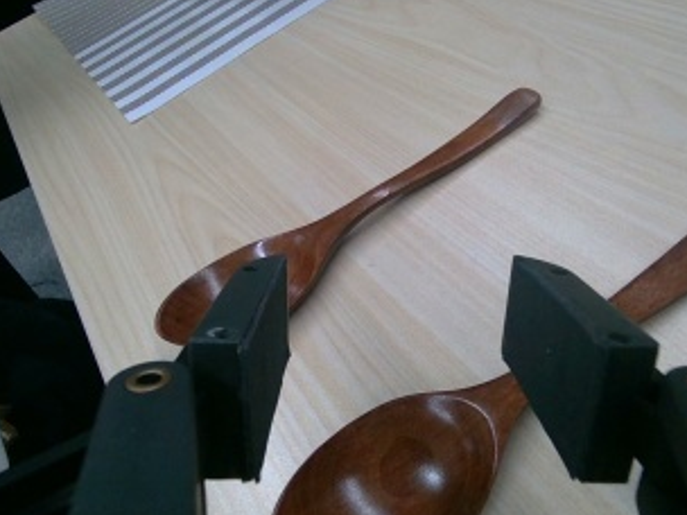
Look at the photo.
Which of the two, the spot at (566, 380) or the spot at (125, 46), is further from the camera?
the spot at (125, 46)
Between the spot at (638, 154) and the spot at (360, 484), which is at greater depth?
the spot at (638, 154)
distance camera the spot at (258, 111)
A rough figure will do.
28 centimeters
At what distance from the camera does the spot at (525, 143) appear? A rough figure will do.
21 centimeters
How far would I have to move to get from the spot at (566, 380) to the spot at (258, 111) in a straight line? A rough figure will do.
24 centimeters
